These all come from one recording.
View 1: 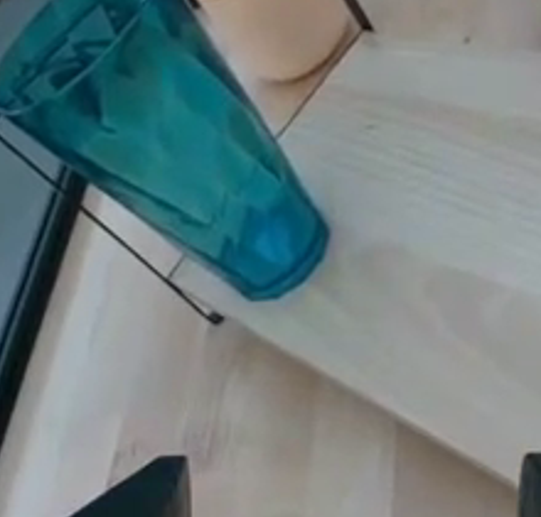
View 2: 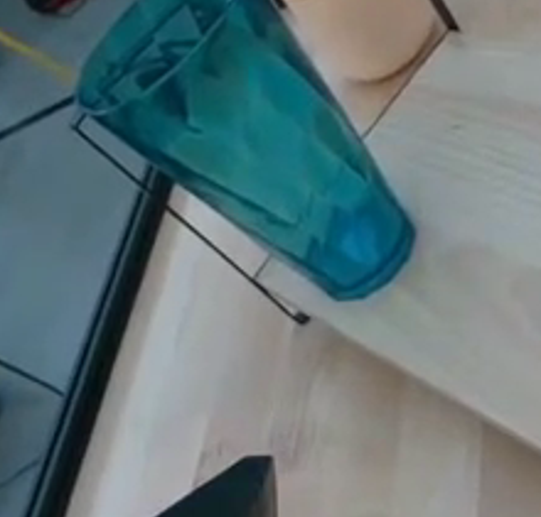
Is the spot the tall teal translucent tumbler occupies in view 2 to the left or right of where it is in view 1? right
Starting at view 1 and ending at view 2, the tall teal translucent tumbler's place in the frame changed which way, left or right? right
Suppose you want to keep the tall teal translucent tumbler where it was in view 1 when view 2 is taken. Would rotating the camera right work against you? no
